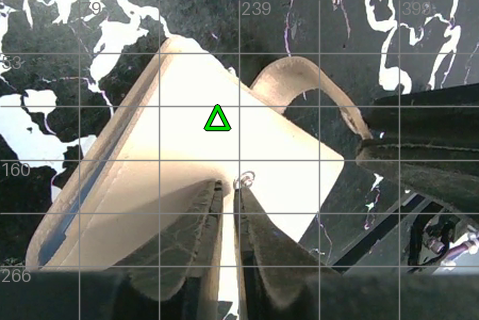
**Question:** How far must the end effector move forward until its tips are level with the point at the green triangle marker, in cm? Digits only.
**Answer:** 0.8

